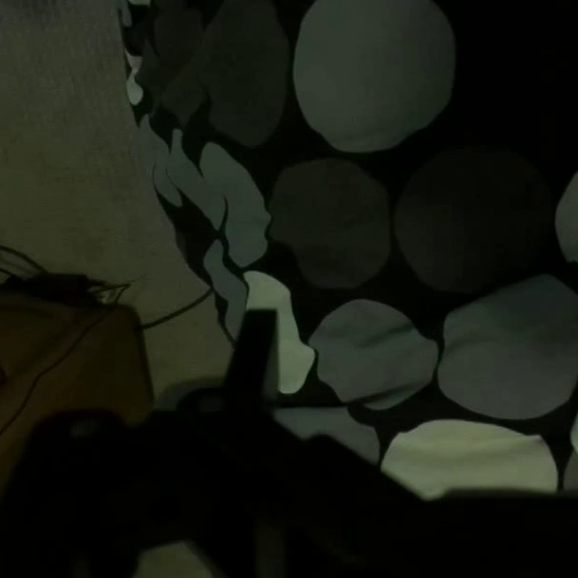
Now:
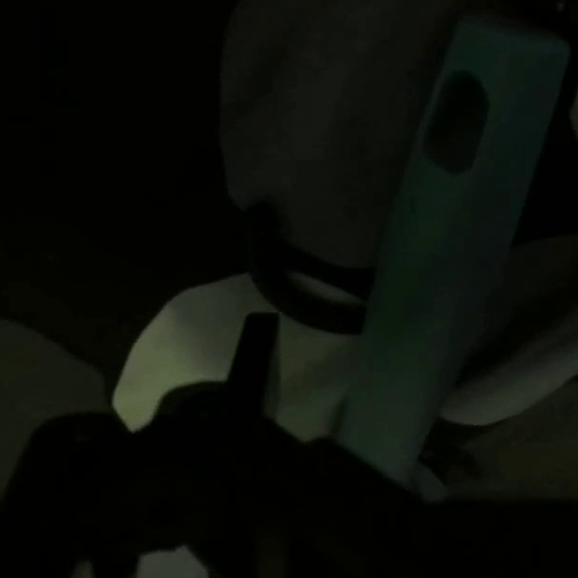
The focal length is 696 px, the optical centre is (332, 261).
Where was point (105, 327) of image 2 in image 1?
[563, 159]
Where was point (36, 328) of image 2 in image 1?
[525, 157]
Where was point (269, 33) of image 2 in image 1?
out of view
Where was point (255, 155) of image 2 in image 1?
out of view
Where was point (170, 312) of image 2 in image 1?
out of view
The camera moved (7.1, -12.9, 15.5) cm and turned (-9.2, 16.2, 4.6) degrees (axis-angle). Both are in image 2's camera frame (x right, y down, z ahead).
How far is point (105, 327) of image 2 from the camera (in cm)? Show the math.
Match in image 1: (563, 159)
Lens distortion: small
Corrected for the turn = (563, 159) rotated by (9.2, -16.2, -4.6) degrees = (350, 38)
Disparity in y = 38 - 327 = -289 px
Pixels from centre = 38 - 261 = -223 px
Depth = (focal length * move down - pixels from centre * move ahead) / disparity = (696 * (-12.9) - (-223) * 15.5) / (-289) = (-8978.4 - (-3456.5)) / (-289) = -5521.9 / (-289) = 19.1 cm
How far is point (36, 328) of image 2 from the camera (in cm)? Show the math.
Match in image 1: (525, 157)
Lens distortion: small
Corrected for the turn = (525, 157) rotated by (9.2, -16.2, -4.6) degrees = (313, 37)
Disparity in y = 37 - 328 = -291 px
Pixels from centre = 37 - 261 = -224 px
Depth = (focal length * move down - pixels from centre * move ahead) / disparity = (696 * (-12.9) - (-224) * 15.5) / (-291) = (-8978.4 - (-3472)) / (-291) = -5506.4 / (-291) = 18.9 cm
